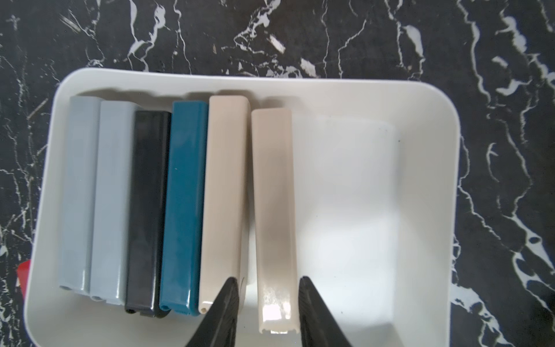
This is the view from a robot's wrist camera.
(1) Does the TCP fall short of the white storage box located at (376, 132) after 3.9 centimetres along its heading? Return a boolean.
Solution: True
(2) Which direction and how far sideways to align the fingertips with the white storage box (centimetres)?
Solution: That's 8.3 centimetres right.
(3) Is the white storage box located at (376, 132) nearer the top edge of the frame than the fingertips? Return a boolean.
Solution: True.
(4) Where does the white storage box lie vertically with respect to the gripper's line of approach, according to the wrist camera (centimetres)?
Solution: A correction of 4.8 centimetres up.
